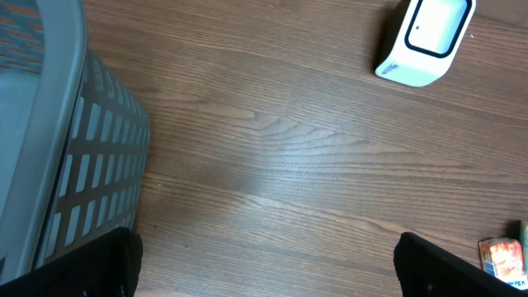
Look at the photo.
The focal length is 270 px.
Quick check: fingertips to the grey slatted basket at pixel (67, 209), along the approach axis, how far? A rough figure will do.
The grey slatted basket: 64 mm.
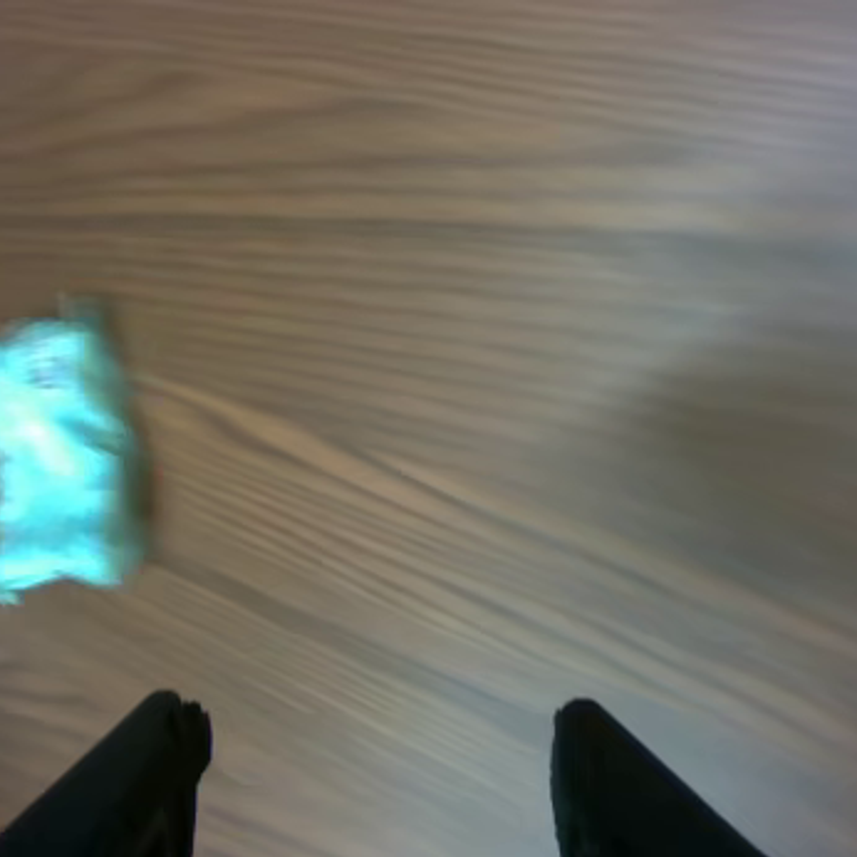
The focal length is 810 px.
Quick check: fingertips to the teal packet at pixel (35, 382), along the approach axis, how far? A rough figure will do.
The teal packet at pixel (35, 382): 230 mm.
